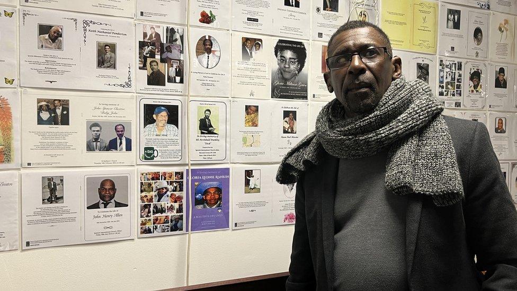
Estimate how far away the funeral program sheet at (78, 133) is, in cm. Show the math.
Opposite edges: (21, 128), (135, 128)
Real size ≈ 37.9 cm
Apparent size = 135 - 21 = 114 px
Focal length ≈ 380 px
Distance from the camera = focal length · real size / apparent size = 380 · 37.9 / 114 = 126.3 cm
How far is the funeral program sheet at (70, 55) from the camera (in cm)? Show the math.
Opposite edges: (19, 49), (134, 49)
Real size ≈ 38.0 cm
Apparent size = 134 - 19 = 115 px
Distance from the camera = focal length · real size / apparent size = 380 · 38.0 / 115 = 125.6 cm
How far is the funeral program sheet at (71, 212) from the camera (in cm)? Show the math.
Opposite edges: (21, 207), (135, 207)
Real size ≈ 37.8 cm
Apparent size = 135 - 21 = 114 px
Distance from the camera = focal length · real size / apparent size = 380 · 37.8 / 114 = 126.0 cm
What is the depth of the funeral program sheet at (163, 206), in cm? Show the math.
Opposite edges: (163, 168), (163, 235)
Real size ≈ 24.4 cm
Apparent size = 235 - 168 = 67 px
Distance from the camera = focal length · real size / apparent size = 380 · 24.4 / 67 = 138.4 cm
